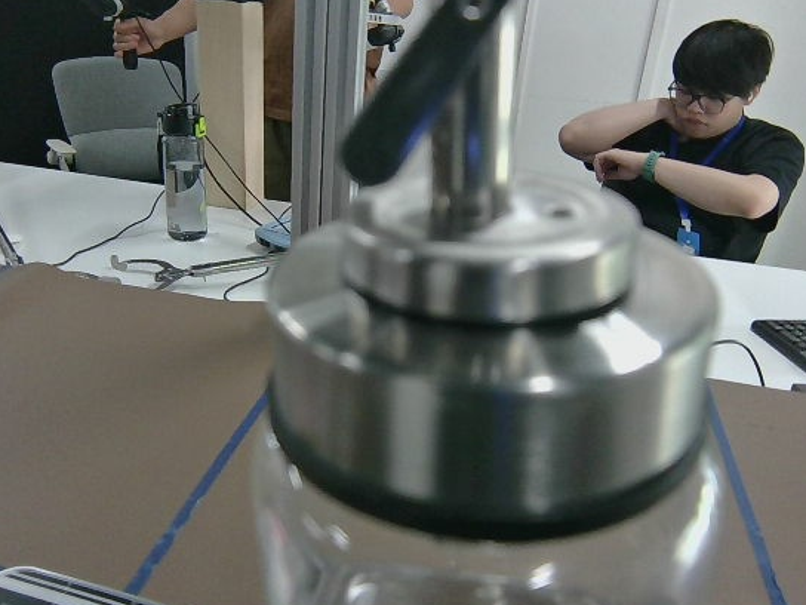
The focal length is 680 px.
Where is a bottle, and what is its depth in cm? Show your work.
Pixel: (180, 122)
Edges: (180, 104), (184, 239)
Apparent span = √((184 − 180)² + (239 − 104)²) = 135 px
Physical span ≈ 23.4 cm
Distance = focal length × physical span / apparent span = 680 × 23.4 / 135 = 117.9 cm
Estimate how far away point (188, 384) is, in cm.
62.2
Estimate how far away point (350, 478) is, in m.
0.228
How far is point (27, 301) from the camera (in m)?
0.744
